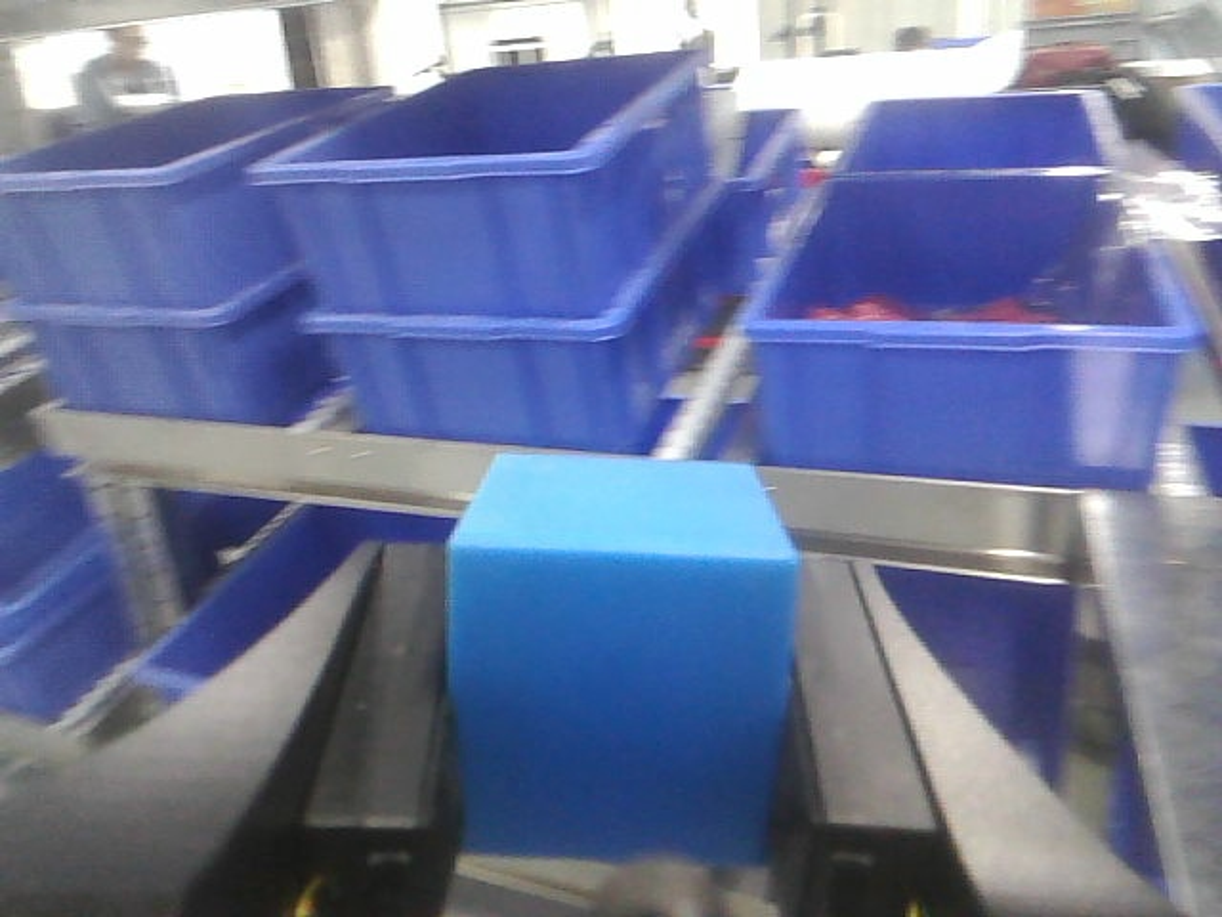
Before I do anything, I need to know how wide the blue block at (625, 587) is.
33 mm

